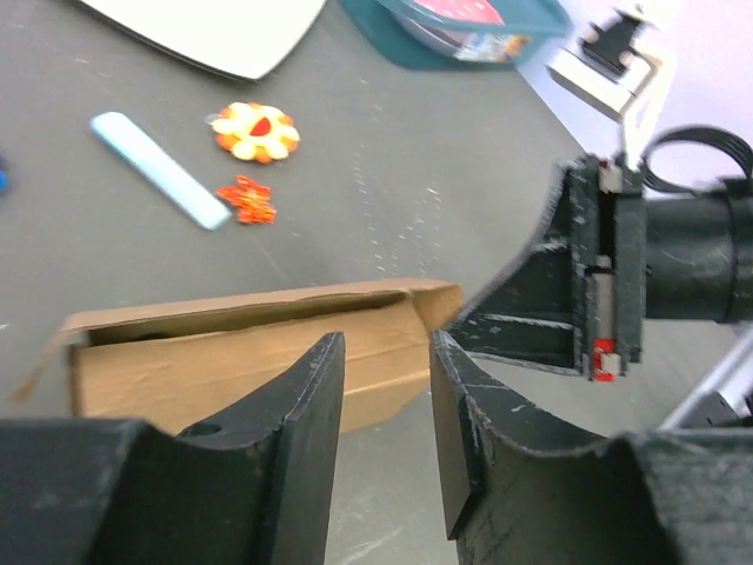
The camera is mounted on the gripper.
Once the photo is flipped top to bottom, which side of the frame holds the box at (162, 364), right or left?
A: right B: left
B: left
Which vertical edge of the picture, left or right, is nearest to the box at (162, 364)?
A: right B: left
B: left
